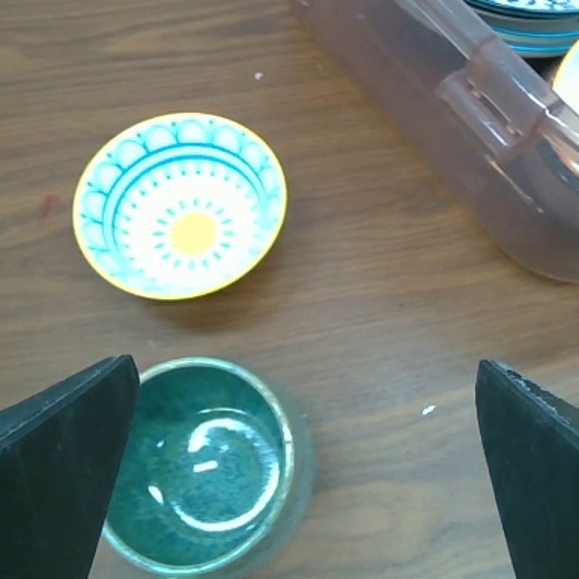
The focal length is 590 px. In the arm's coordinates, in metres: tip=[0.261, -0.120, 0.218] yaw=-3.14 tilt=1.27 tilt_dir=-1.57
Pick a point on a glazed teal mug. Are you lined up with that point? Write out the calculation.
Glazed teal mug: at (214, 483)
Where the gripper would land, going straight down: (311, 452)
Error right in the picture ≈ -0.054 m
Error up in the picture ≈ -0.010 m
Picture right, in the arm's axes = (cos(yaw), sin(yaw)) = (cos(-3.14), sin(-3.14)) = (-1.000, -0.002)
Picture up, in the arm's axes = (-sin(yaw), cos(yaw)) = (0.002, -1.000)
Move = error right × picture right + error up × picture up = -0.054 × (-1.000, -0.002) + (-0.010) × (0.002, -1.000) = (0.054, 0.010) m
New position = tip + move = (0.261, -0.120) + (0.054, 0.010) = (0.315, -0.110) m
Length of the move = √(0.054² + 0.010²) = 0.055 m
Lined up (within 0.02 m)? 0.055 ≥ 0.02, so no
